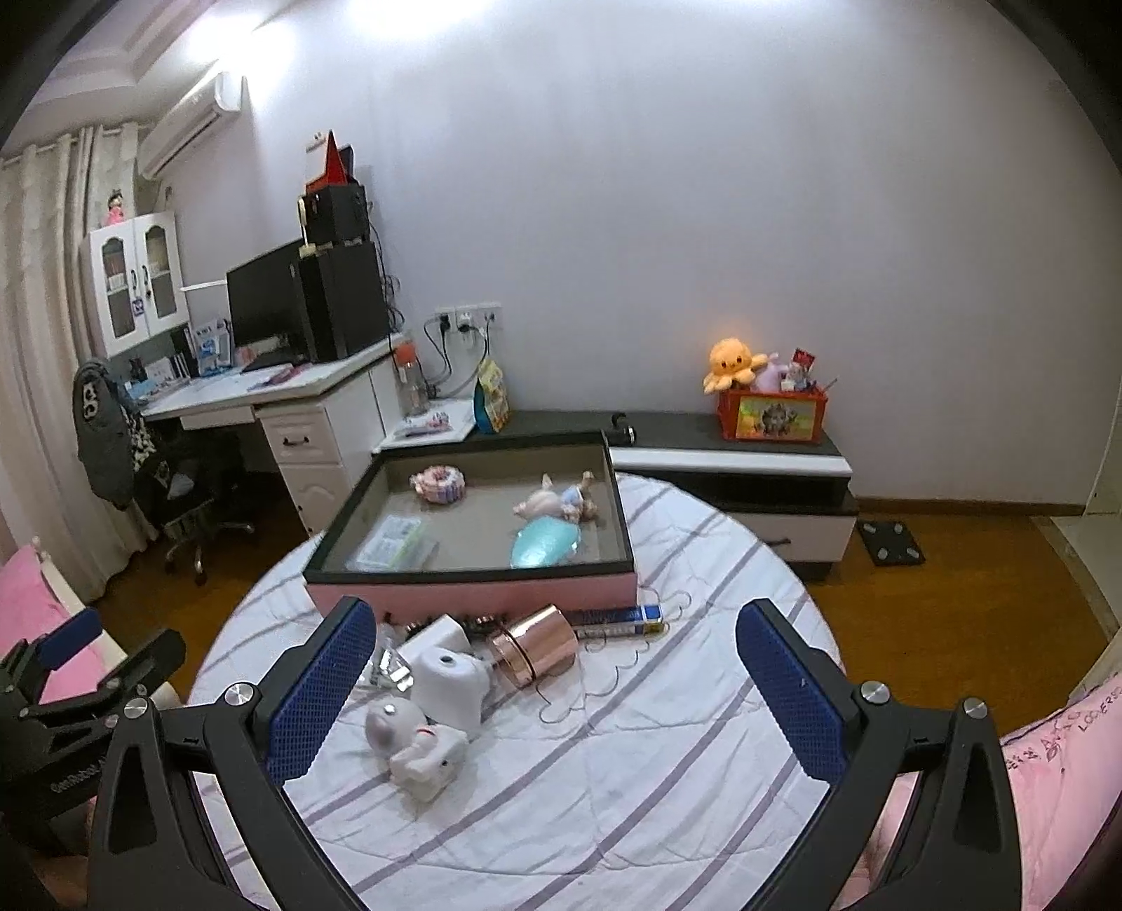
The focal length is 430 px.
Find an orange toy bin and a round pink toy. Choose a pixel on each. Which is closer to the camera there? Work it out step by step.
Orange toy bin: pixel (771, 414), depth ≈ 116.7 cm
Round pink toy: pixel (438, 484), depth ≈ 48.6 cm
Compare the depths: 48.6 < 116.7
Closer to the camera: round pink toy
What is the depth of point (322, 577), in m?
0.324
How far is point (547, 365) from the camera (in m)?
1.457
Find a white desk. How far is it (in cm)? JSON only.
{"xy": [280, 393], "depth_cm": 106.9}
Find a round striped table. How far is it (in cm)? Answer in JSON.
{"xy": [630, 771], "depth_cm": 22.1}
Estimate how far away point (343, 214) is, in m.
1.072
